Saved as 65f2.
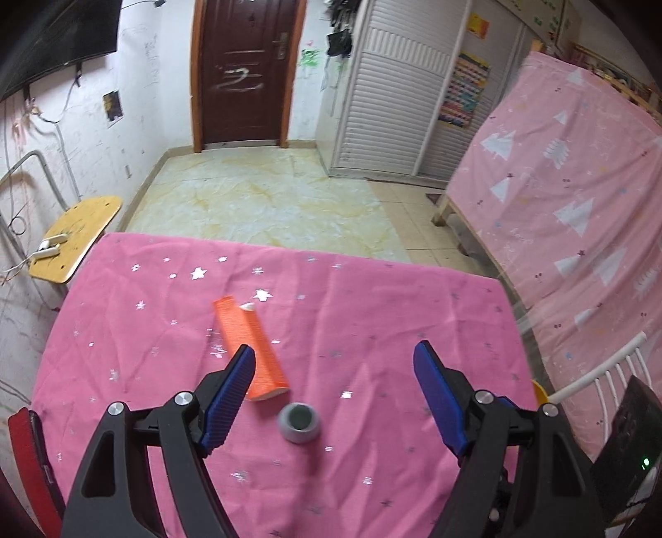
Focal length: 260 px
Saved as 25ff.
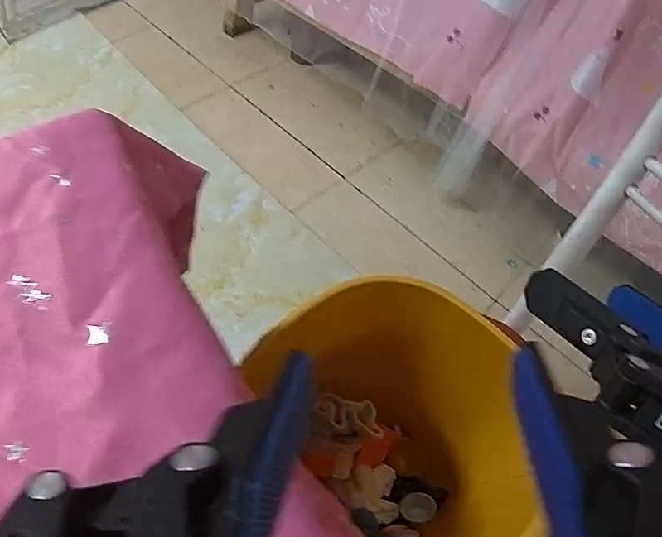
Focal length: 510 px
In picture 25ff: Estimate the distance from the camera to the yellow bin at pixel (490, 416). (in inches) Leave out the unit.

15.5

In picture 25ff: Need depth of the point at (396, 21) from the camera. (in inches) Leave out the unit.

44.7

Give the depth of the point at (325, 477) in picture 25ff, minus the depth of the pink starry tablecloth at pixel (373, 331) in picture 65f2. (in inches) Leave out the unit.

8.6

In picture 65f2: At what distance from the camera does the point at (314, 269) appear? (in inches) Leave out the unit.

10.7

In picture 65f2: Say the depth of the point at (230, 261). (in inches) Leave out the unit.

10.1

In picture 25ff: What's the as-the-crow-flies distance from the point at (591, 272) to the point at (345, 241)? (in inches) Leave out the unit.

25.5

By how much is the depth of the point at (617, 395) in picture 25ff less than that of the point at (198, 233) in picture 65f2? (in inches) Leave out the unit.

45.7

